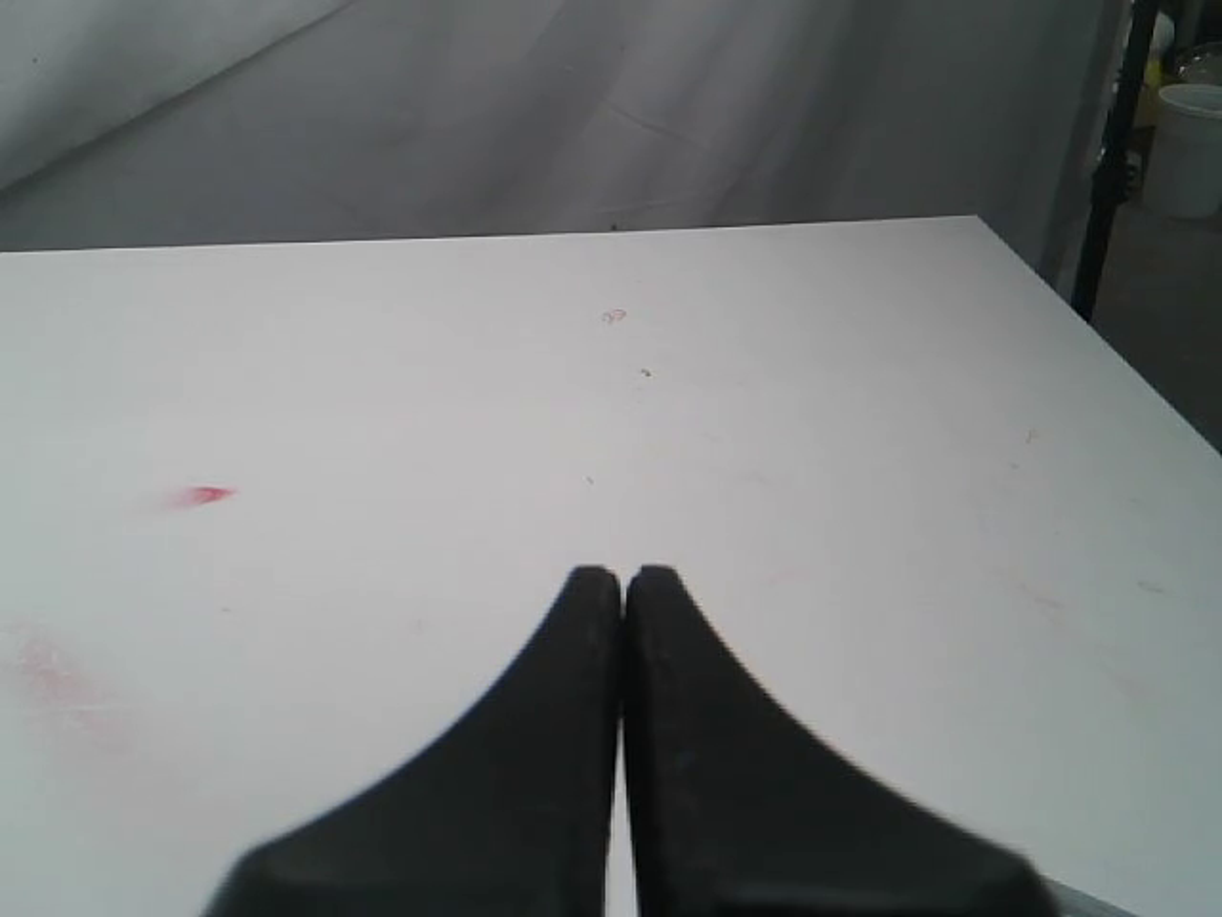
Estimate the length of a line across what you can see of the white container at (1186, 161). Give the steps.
Physical size ≈ 34.7 cm
Opposite edges: (1182, 85), (1182, 216)
Apparent size = 216 − 85 = 131 px
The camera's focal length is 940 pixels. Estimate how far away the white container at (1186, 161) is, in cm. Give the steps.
Depth = focal length × physical size / apparent size = 940 × 34.7 / 131 = 249.0 cm
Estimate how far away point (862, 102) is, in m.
0.963
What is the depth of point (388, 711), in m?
0.329
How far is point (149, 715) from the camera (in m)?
0.329
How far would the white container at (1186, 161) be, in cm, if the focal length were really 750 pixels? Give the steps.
Depth = focal length × physical size / apparent size = 750 × 34.7 / 131 = 198.7 cm
